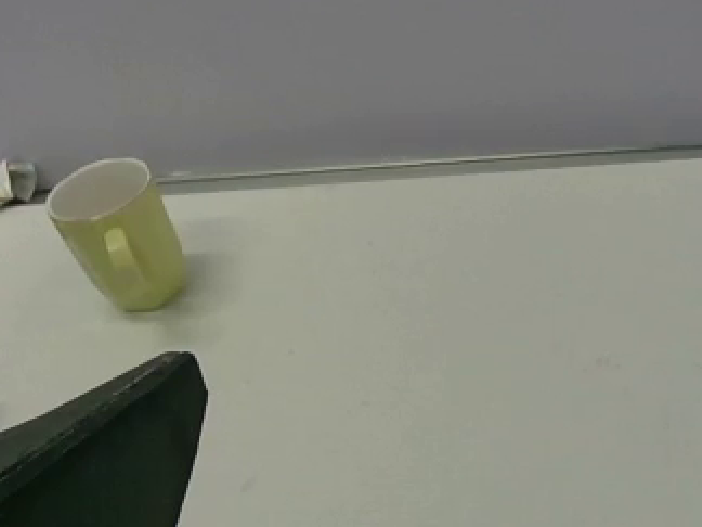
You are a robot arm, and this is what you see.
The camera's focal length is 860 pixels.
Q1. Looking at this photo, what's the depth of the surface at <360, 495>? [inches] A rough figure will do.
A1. Depth: 22 inches.

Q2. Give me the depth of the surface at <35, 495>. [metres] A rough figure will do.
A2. Looks like 0.10 metres.

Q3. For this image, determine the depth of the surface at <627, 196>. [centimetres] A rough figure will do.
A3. Looks like 71 centimetres.

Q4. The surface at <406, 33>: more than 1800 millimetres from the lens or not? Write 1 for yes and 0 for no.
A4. 0

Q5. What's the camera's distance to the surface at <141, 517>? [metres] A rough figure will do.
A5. Its depth is about 0.13 metres.

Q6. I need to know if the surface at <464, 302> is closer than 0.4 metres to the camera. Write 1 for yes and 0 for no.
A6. 0

